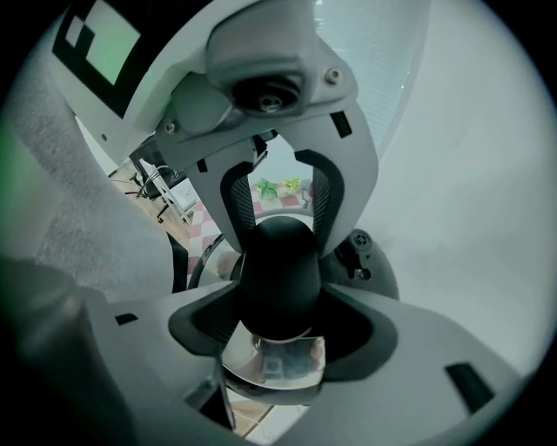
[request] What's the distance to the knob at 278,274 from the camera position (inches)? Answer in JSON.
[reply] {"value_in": 3.2}
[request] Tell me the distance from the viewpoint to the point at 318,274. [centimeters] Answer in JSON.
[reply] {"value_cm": 8.2}
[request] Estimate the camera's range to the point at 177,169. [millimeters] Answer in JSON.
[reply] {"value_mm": 81}
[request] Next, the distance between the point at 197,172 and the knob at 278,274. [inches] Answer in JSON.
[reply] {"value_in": 3.7}
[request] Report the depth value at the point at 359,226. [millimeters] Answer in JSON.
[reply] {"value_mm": 716}
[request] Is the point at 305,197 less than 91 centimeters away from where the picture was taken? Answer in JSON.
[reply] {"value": true}
